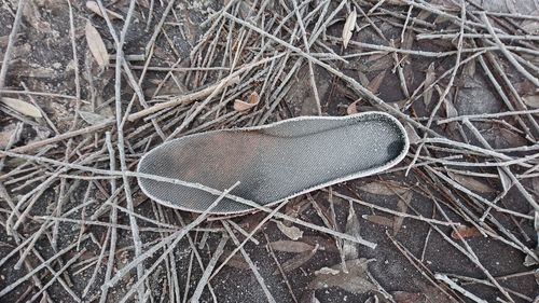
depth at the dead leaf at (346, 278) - 730 mm
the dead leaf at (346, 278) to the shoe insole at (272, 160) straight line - 138 mm
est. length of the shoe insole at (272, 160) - 268 mm
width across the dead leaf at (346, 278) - 30 mm
